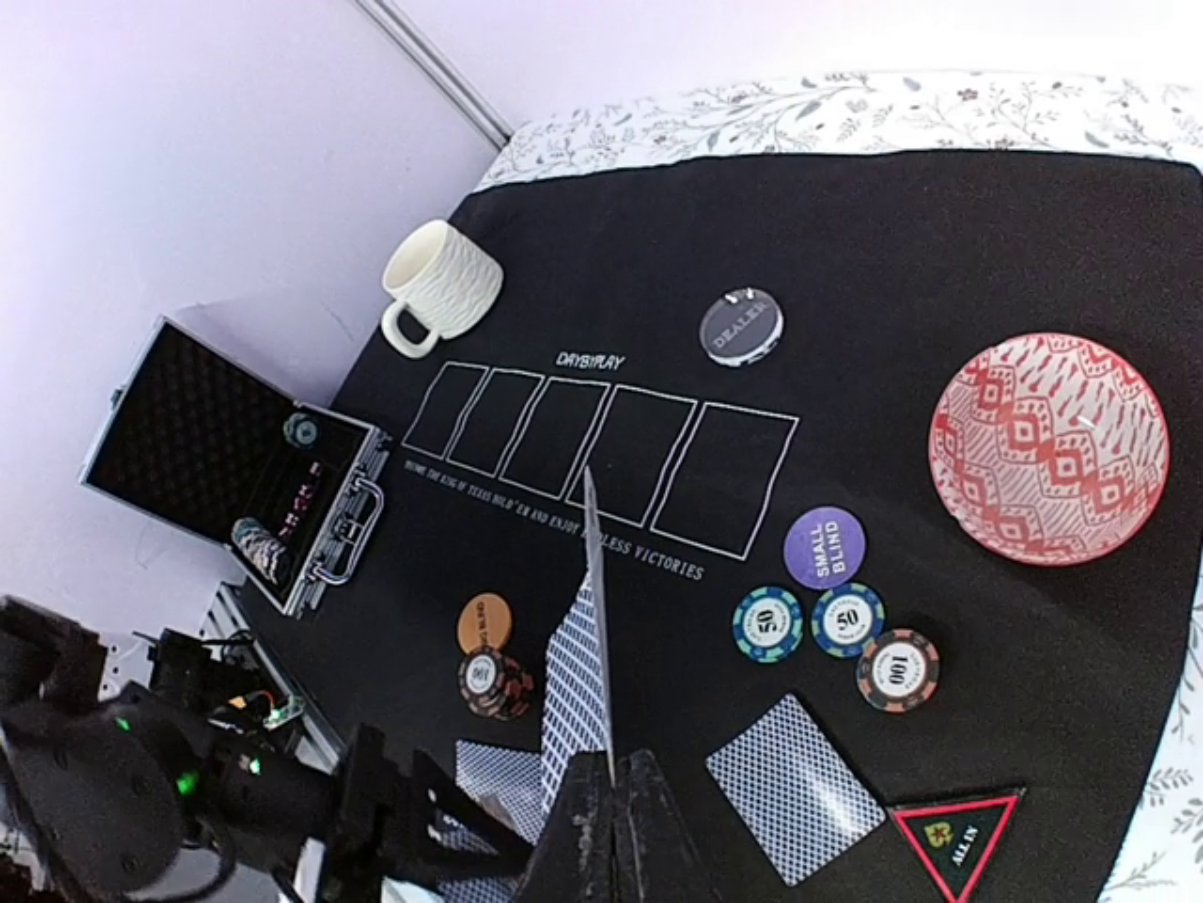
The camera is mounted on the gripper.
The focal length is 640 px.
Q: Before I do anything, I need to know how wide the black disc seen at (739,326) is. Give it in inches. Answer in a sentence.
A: The real-world width of the black disc seen at (739,326) is close to 2.4 inches.
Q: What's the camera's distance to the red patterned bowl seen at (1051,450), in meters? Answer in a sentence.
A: The estimated depth of the red patterned bowl seen at (1051,450) from the camera is 0.276 meters.
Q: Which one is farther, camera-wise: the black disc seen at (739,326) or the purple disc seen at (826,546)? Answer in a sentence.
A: Seen from the camera, of the black disc seen at (739,326) and the purple disc seen at (826,546) the further one is the black disc.
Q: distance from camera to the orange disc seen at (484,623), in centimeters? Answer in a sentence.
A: The range from the camera to the orange disc seen at (484,623) is 44.3 centimeters.
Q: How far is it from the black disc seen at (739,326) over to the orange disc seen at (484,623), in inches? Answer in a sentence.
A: The orange disc seen at (484,623) lies at a distance from the black disc seen at (739,326) of about 10.9 inches.
